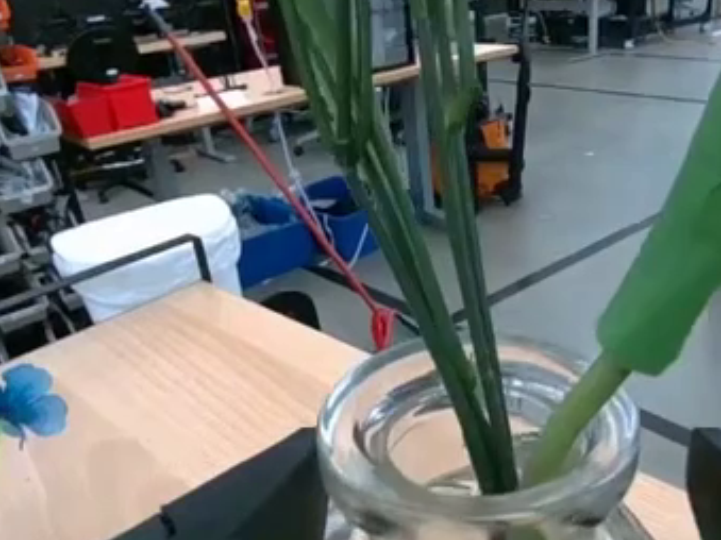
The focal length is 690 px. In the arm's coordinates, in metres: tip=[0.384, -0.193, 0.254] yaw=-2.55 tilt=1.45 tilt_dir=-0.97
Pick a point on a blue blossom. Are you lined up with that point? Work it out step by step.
Blue blossom: at (18, 405)
Spot straight below the gripper: (505, 453)
Gap right in the picture ≈ -0.167 m
Gap up in the picture ≈ 0.115 m
Picture right, in the arm's axes = (cos(yaw), sin(yaw)) = (cos(-2.55), sin(-2.55)) = (-0.830, -0.558)
Picture up, in the arm's axes = (-sin(yaw), cos(yaw)) = (0.558, -0.830)
Move = gap right × picture right + gap up × picture up = -0.167 × (-0.830, -0.558) + 0.115 × (0.558, -0.830) = (0.203, -0.002) m
Target = tip + move = (0.384, -0.193) + (0.203, -0.002) = (0.587, -0.195) m
Length of the move = √(0.203² + (-0.002)²) = 0.203 m
Lined up (within 0.02 m)? 0.203 ≥ 0.02, so no
